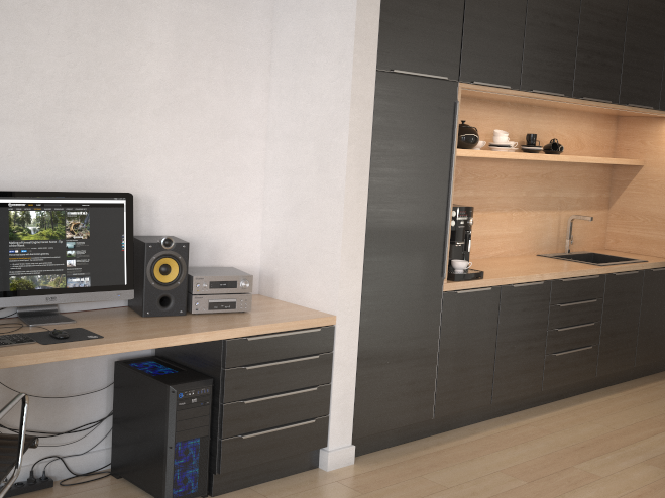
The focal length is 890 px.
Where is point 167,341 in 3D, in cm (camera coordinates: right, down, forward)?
(-66, 37, 357)

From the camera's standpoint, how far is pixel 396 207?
436 cm

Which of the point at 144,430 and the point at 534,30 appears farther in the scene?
the point at 534,30

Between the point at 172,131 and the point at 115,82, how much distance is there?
1.16 ft

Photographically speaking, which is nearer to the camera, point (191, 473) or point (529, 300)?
point (191, 473)

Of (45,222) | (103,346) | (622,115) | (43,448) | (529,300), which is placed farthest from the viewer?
(622,115)

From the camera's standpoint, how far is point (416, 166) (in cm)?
441

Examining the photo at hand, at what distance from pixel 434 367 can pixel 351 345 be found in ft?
2.14

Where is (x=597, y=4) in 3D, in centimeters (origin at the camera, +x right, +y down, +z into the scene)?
(159, -147, 530)

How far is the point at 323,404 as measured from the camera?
421cm

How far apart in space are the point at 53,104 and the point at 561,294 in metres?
3.20

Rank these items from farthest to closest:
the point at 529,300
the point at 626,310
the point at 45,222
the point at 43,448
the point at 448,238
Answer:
the point at 626,310, the point at 529,300, the point at 448,238, the point at 43,448, the point at 45,222

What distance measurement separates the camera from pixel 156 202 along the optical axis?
414 centimetres

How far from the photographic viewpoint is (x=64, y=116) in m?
3.79

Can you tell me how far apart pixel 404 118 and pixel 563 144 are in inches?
93.2

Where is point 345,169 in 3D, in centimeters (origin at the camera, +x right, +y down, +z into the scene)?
(6, -36, 410)

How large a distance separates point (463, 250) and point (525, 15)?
4.36 feet

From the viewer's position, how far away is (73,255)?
3.73 meters

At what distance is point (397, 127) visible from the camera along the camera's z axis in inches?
169

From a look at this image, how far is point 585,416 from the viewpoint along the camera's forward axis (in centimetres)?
536

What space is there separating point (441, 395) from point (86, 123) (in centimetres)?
230

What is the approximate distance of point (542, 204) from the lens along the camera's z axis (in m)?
6.21

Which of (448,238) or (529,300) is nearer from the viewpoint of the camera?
(448,238)
